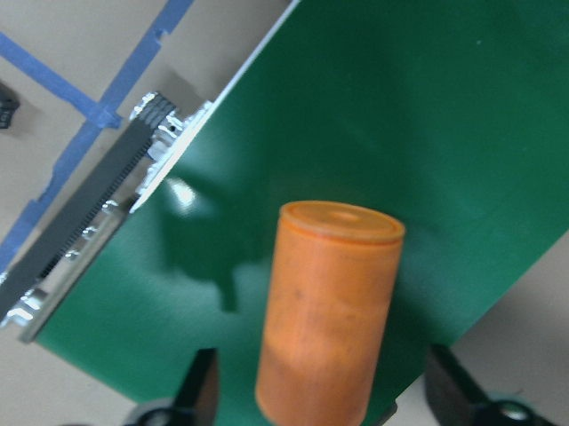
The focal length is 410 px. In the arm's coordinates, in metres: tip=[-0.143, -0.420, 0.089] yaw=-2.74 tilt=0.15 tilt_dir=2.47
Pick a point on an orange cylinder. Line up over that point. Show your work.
Orange cylinder: pixel (329, 311)
Spot straight below the gripper: (318, 362)
Offset right in the image ≈ 0.002 m
Offset up in the image ≈ 0.026 m
Image right, in the arm's axes = (cos(yaw), sin(yaw)) = (cos(-2.74), sin(-2.74)) = (-0.920, -0.391)
Image up, in the arm's axes = (-sin(yaw), cos(yaw)) = (0.391, -0.920)
Move = offset right × image right + offset up × image up = 0.002 × (-0.920, -0.391) + 0.026 × (0.391, -0.920) = (0.008, -0.025) m
Target = tip + move = (-0.143, -0.420) + (0.008, -0.025) = (-0.135, -0.445) m
Length of the move = √(0.008² + (-0.025)²) = 0.026 m
Lined up before the move (within 0.02 m)? 0.026 ≥ 0.02, so no
